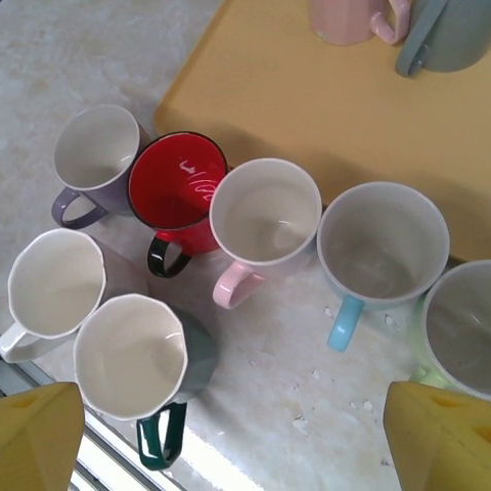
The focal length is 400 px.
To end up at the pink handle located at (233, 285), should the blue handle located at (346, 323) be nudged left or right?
Left

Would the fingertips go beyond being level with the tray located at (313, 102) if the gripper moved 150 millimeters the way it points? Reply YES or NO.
NO

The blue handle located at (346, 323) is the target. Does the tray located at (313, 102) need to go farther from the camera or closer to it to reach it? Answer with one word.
Closer

